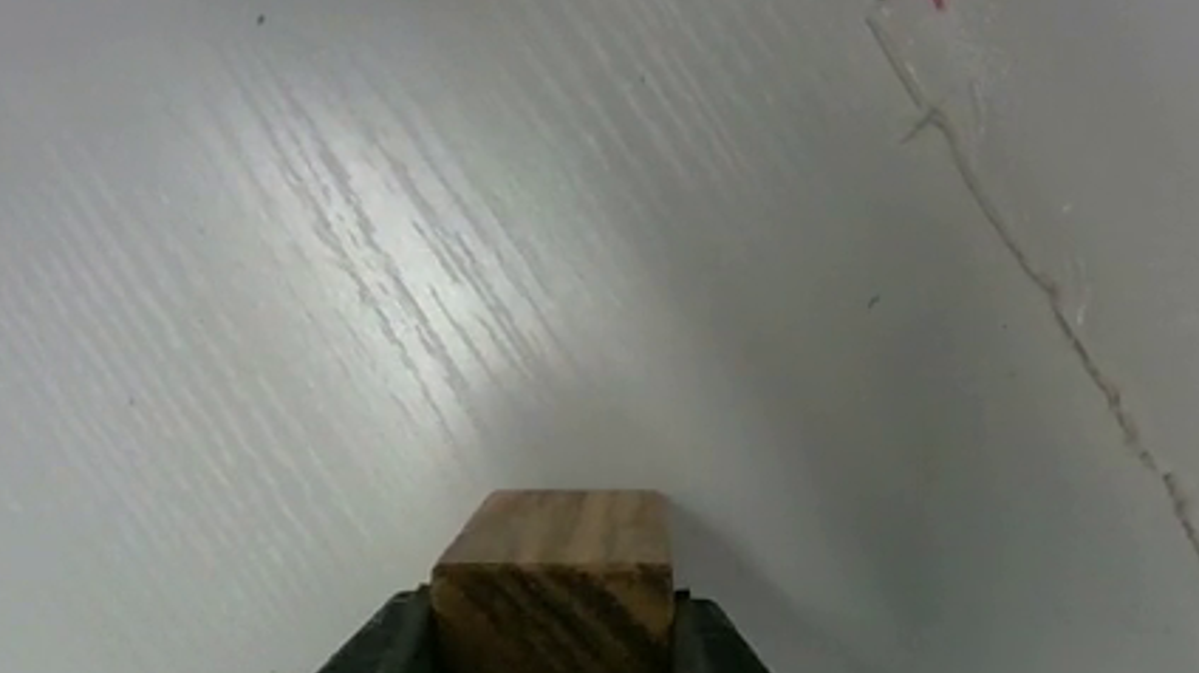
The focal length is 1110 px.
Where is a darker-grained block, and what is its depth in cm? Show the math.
Location: (552, 589)
Endpoints: (439, 641), (668, 641)
Span in the image = 668 − 439 = 229 px
True span ≈ 2.8 cm
Depth = focal length × true span / span in the image = 1110 × 2.8 / 229 = 13.6 cm
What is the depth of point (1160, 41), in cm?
17.3
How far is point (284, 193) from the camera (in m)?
0.184
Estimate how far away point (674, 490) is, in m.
0.190
